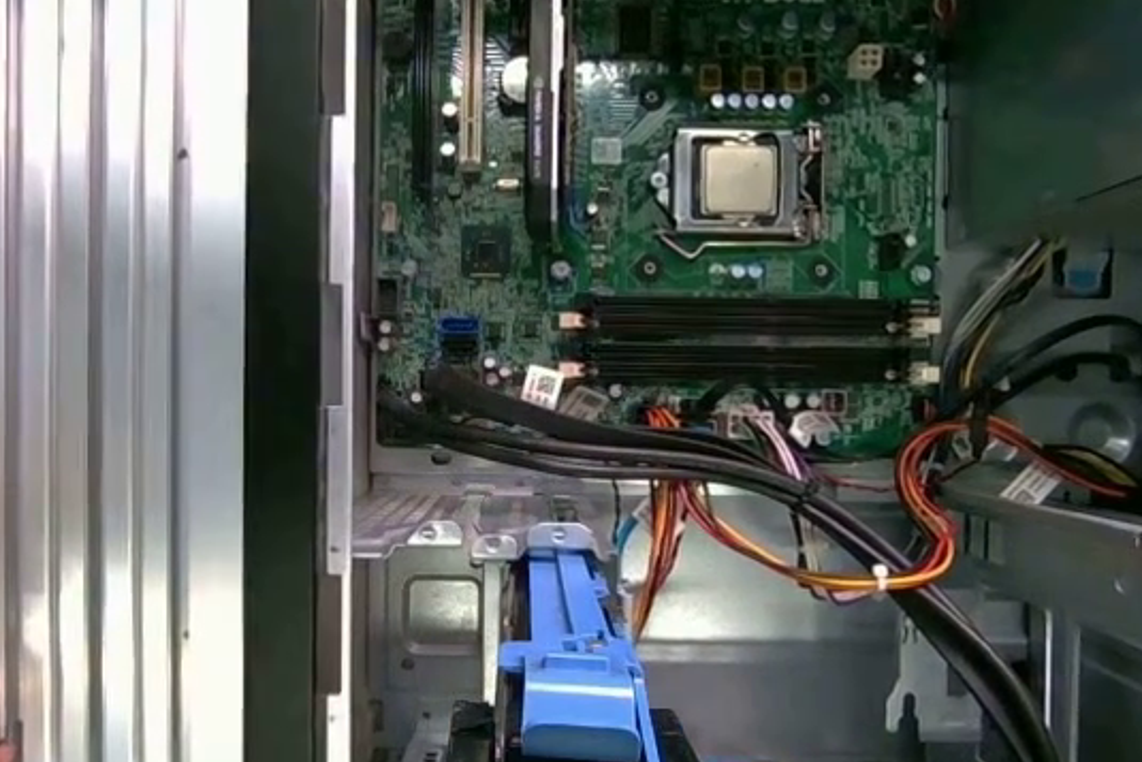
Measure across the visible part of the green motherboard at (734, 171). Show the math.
True span ~ 24.2 cm
Opposite edges: (378, 166), (935, 174)
Span in the image = sqrt((935 - 378)**2 + (174 - 166)**2) = 557 px
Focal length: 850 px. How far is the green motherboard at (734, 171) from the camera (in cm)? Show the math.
Distance from the camera = focal length * true span / span in the image = 850 * 24.2 / 557 = 36.9 cm
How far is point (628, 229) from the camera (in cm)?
36.6
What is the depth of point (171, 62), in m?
0.390
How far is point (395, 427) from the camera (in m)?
0.362
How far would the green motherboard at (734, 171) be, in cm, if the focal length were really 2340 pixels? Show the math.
Distance from the camera = focal length * true span / span in the image = 2340 * 24.2 / 557 = 101.7 cm
